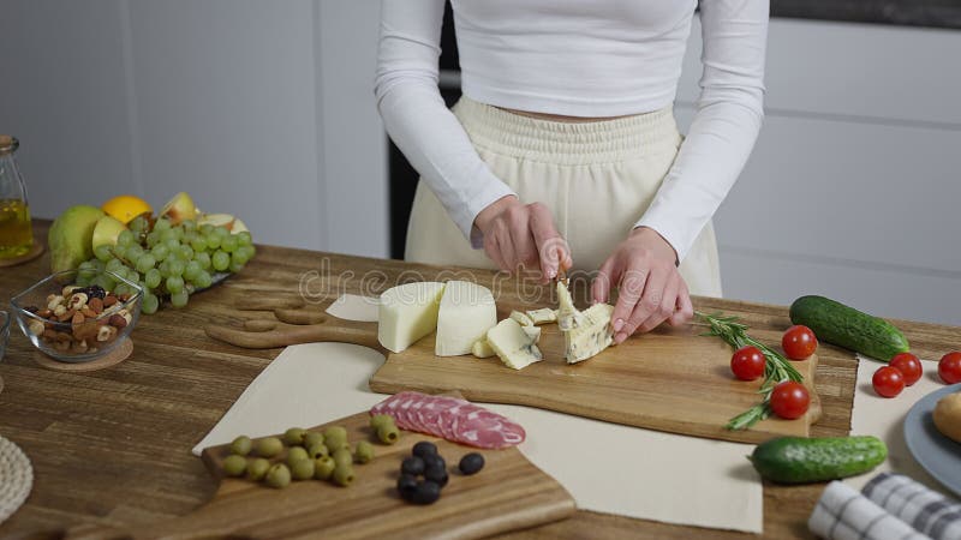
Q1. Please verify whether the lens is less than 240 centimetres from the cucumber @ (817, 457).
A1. Yes.

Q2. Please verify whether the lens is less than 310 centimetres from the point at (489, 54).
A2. Yes.

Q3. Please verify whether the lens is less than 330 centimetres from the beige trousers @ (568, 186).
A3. Yes.

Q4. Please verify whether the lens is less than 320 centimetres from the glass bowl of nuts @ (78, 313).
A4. Yes.

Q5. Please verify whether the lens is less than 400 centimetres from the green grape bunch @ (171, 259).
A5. Yes.

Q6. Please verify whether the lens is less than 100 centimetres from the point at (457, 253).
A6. No.

